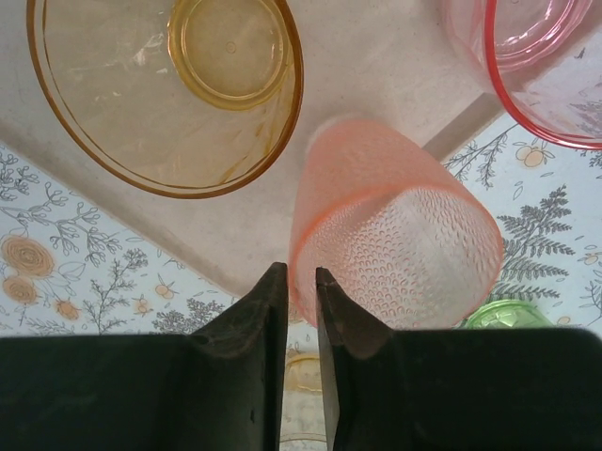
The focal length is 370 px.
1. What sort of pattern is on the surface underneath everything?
A floral and leafy print
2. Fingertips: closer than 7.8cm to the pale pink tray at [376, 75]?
No
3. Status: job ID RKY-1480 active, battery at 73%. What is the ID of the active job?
RKY-1480
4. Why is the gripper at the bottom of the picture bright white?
It isn't white; it's black.
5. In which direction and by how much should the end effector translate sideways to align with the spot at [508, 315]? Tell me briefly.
That's 15cm to the right.
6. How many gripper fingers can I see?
There are two gripper fingers.
